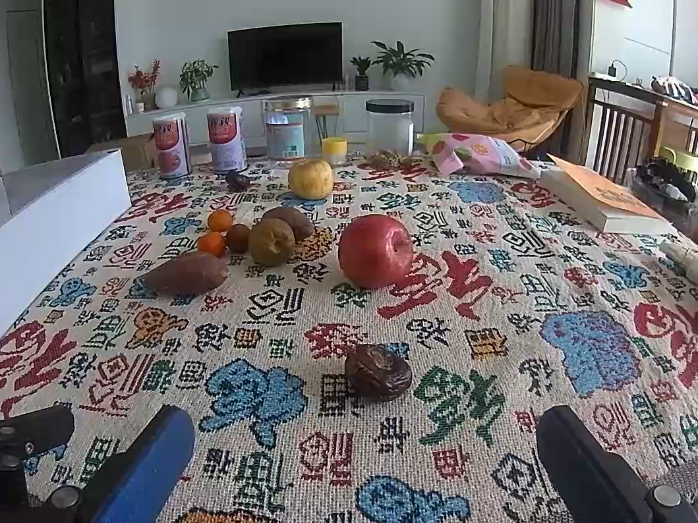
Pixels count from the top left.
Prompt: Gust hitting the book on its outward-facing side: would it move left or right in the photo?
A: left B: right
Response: A: left

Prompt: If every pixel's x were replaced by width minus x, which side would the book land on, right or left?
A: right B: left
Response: B: left

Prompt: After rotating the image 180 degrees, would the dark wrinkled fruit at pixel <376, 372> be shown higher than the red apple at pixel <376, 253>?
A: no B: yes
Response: B: yes

